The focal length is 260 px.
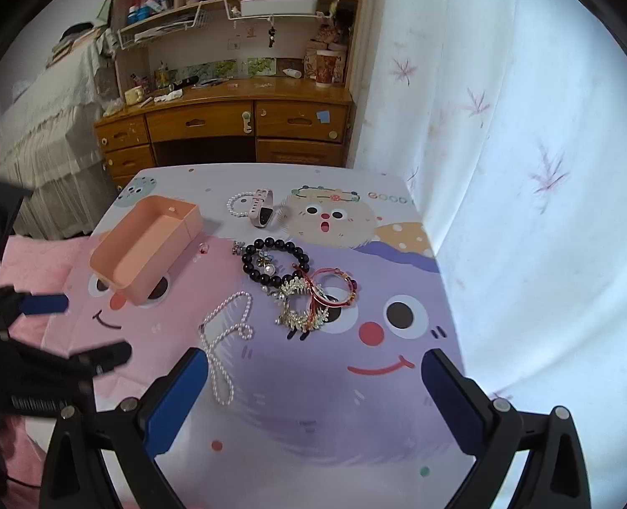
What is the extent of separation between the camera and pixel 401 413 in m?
0.235

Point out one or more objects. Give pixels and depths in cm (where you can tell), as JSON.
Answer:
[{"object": "pink watch", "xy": [264, 208]}, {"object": "long pearl necklace", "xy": [223, 334]}, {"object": "cartoon-print table", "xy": [314, 425], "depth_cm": 22.4}, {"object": "small pearl bracelet", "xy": [237, 205]}, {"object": "black bead bracelet", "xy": [274, 260]}, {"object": "empty peach tray", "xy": [145, 248], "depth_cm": 36.1}]

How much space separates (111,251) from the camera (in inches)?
13.01

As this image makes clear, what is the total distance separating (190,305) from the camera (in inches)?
12.02

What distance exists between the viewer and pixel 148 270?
0.297 m

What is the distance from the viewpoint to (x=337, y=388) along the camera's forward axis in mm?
253

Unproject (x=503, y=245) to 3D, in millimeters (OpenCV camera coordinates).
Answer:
(203, -14, 219)

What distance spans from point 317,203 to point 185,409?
41.8 centimetres

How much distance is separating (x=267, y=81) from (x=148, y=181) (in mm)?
812

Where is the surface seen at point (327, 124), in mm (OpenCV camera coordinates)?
(50, -480, 855)

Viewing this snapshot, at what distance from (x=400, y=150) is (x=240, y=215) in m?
0.404

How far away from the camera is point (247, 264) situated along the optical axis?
343 millimetres

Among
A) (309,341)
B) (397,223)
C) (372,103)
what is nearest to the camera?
(309,341)

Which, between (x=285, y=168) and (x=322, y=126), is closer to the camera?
(x=285, y=168)

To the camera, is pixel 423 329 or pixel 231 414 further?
pixel 423 329

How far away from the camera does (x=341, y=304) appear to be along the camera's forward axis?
1.029 ft

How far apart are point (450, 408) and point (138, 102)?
1412 millimetres

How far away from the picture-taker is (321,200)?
469mm
